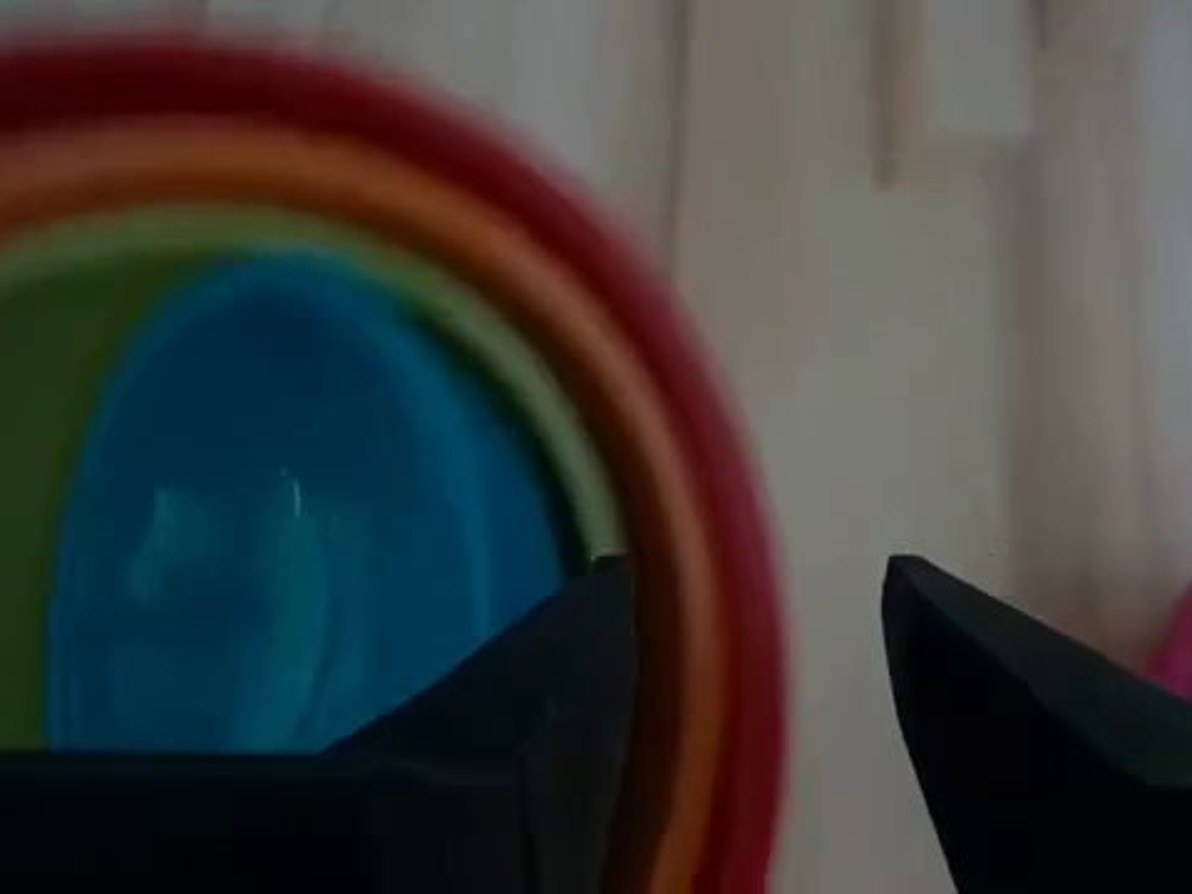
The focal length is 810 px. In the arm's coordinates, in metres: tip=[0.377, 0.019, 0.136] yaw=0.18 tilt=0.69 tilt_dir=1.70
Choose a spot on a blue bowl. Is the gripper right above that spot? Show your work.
Blue bowl: at (276, 430)
Going straight down, the gripper lands at: (717, 627)
Error right in the image ≈ -0.098 m
Error up in the image ≈ 0.045 m
Image right, in the arm's axes = (cos(yaw), sin(yaw)) = (cos(0.18), sin(0.18)) = (0.984, 0.179)
Image up, in the arm's axes = (-sin(yaw), cos(yaw)) = (-0.179, 0.984)
Move = error right · image right + error up · image up = -0.098 · (0.984, 0.179) + 0.045 · (-0.179, 0.984) = (-0.104, 0.027) m
Goal = tip + move = (0.377, 0.019) + (-0.104, 0.027) = (0.273, 0.046) m
Distance to move = √((-0.104)² + 0.027²) = 0.107 m
Lined up (within 0.02 m)? 0.107 ≥ 0.02, so no
